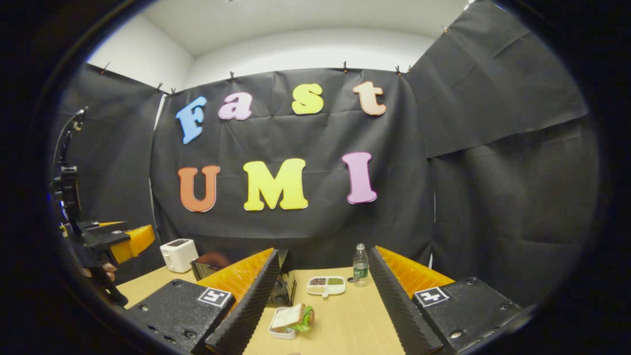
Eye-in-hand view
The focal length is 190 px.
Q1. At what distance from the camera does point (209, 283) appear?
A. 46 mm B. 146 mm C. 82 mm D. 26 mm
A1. C

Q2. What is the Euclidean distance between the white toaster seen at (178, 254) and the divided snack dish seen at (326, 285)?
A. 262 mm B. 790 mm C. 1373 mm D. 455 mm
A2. B

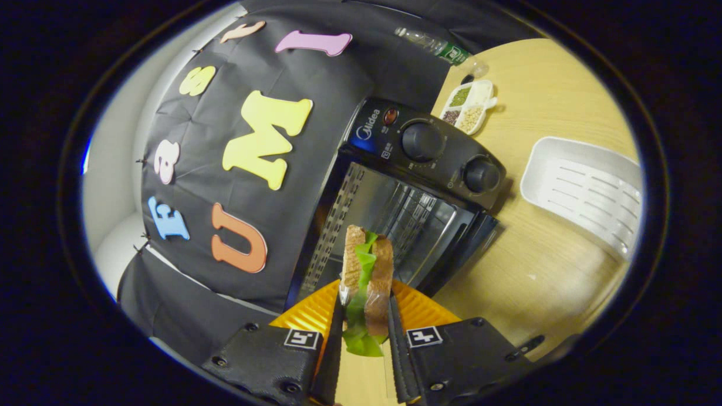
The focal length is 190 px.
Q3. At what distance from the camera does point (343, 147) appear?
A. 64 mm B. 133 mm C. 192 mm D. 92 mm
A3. B

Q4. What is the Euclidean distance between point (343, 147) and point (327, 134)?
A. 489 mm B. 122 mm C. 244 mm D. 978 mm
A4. A

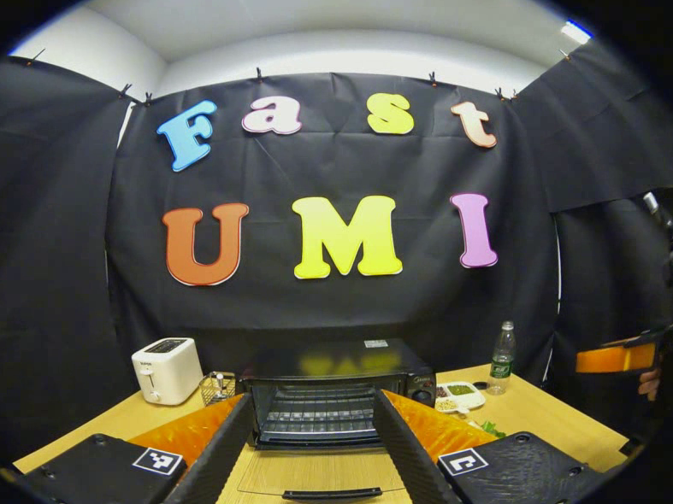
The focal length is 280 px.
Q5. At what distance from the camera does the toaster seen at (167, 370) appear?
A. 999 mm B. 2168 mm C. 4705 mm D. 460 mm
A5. D

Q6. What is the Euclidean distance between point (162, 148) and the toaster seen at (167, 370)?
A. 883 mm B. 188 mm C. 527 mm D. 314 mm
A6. A

